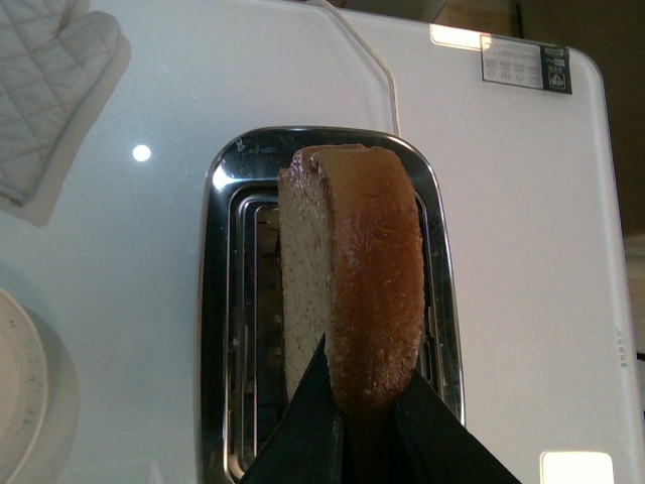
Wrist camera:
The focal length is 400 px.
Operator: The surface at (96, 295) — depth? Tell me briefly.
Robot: Close to 39.1 cm.
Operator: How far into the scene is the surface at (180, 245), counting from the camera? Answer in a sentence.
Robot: It's about 41.7 cm away.
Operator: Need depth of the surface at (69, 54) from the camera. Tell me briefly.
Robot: 41.4 cm from the camera.
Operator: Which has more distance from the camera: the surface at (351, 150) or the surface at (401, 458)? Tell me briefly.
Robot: Probably the surface at (351, 150).
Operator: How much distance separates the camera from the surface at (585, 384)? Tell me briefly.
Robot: Roughly 46.1 cm.
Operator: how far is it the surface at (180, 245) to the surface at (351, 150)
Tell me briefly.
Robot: Estimated: 36.3 cm.
